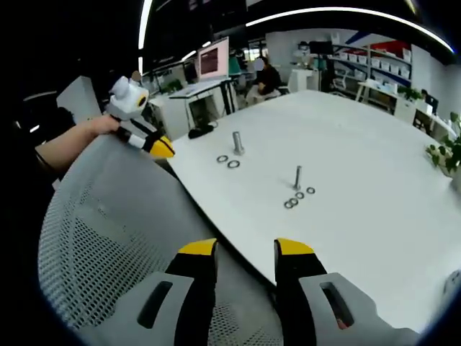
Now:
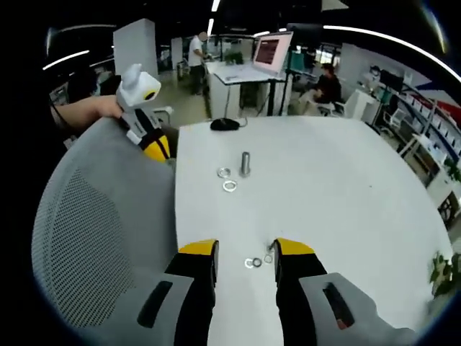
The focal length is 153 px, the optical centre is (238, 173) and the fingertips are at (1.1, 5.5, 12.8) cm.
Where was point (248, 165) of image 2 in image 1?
[240, 144]
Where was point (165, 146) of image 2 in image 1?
[168, 143]
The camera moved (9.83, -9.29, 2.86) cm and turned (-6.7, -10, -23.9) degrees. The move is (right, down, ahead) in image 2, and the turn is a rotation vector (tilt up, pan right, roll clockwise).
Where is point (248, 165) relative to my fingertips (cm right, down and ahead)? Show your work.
Match in image 1: (240, 144)
Lens distortion: small
Corrected for the turn = (240, 144) rotated by (6.7, 10, 23.9) degrees = (283, 134)
Shift in x = 283 − 248 = 35 px
Pixels from centre = 283 − 238 = 45 px
Depth = (focal length × move right − pixels from centre × move ahead) / shift = (153 × 9.83 − 45 × 2.86) / 35 = (1503.99 − 128.7) / 35 = 1375.29 / 35 = 39.3 cm
Right of the camera ≈ 2.3 cm
Down from the camera ≈ -2.1 cm
From the fingertips = (right, down, depth) − fingertips = (2.3, -2.1, 39.3) − (1.1, 5.5, 12.8) = (1.2, -7.6, 26.5) cm
Would closing now pinch that exact spot? no
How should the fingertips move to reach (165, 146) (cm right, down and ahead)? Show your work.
Match in image 1: (168, 143)
Lens distortion: small
Corrected for the turn = (168, 143) rotated by (6.7, 10, 23.9) degrees = (217, 106)
Shift in x = 217 − 165 = 52 px
Pixels from centre = 217 − 238 = -21 px
Depth = (focal length × move right − pixels from centre × move ahead) / shift = (153 × 9.83 − (-21) × 2.86) / 52 = (1503.99 − (-60.06)) / 52 = 1564.05 / 52 = 30.1 cm
Right of the camera ≈ -16.0 cm
Down from the camera ≈ -5.8 cm
From the fingertips = (right, down, depth) − fingertips = (-16.0, -5.8, 30.1) − (1.1, 5.5, 12.8) = (-17.1, -11.3, 17.3) cm
Would closing now pinch that exact spot? no
